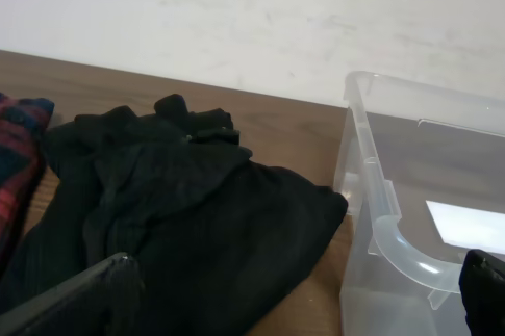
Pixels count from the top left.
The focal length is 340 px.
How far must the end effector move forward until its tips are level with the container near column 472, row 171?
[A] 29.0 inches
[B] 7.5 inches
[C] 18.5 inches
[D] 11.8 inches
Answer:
D
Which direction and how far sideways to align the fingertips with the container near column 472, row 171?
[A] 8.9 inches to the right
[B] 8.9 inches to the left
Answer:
A
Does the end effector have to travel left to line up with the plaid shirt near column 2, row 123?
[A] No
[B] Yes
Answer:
B
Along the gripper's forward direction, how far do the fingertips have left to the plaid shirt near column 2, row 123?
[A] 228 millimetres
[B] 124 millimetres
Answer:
A
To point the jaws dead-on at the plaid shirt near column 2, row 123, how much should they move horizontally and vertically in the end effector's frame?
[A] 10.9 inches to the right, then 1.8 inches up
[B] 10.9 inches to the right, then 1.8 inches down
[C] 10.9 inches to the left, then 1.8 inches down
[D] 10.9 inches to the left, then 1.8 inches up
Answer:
C
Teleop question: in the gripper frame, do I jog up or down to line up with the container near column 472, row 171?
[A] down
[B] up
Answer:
A
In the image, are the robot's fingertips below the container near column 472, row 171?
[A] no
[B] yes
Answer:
B
